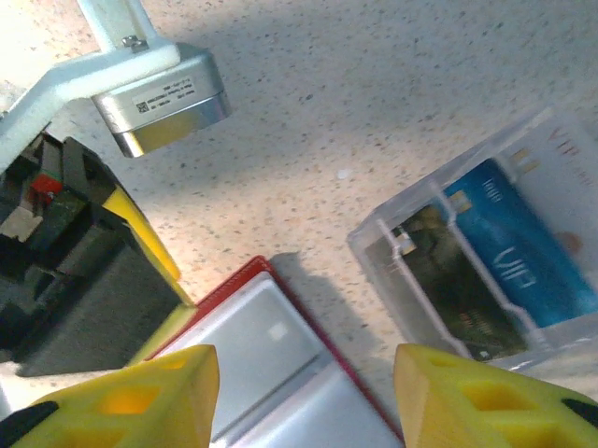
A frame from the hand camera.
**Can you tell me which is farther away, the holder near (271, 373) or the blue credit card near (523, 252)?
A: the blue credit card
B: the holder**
B

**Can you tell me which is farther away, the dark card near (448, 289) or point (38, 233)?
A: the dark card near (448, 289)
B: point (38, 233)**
A

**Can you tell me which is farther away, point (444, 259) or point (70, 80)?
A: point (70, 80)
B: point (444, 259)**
B

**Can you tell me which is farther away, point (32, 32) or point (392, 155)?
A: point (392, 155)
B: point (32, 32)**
B

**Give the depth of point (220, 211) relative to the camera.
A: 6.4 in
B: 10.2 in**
B

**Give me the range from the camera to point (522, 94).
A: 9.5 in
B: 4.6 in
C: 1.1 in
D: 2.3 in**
A

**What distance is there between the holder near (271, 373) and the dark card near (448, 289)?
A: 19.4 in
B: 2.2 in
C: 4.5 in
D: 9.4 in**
C

